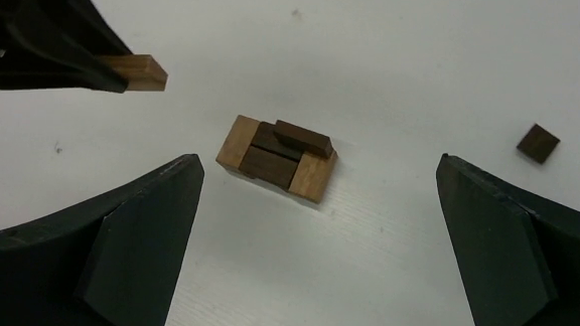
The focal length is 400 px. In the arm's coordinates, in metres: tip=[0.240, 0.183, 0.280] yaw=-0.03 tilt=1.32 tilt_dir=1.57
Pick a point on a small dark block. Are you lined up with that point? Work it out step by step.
Small dark block: at (538, 144)
Where the gripper would land if lowered vertically: (358, 253)
Offset right in the picture ≈ 0.189 m
Offset up in the picture ≈ 0.100 m
Picture right, in the arm's axes = (cos(yaw), sin(yaw)) = (cos(-0.03), sin(-0.03)) = (1.000, -0.030)
Picture up, in the arm's axes = (-sin(yaw), cos(yaw)) = (0.030, 1.000)
Move = offset right × picture right + offset up × picture up = 0.189 × (1.000, -0.030) + 0.100 × (0.030, 1.000) = (0.192, 0.094) m
Goal = tip + move = (0.240, 0.183) + (0.192, 0.094) = (0.432, 0.277) m
Length of the move = √(0.192² + 0.094²) = 0.214 m
Lined up (within 0.02 m)? 0.214 ≥ 0.02, so no
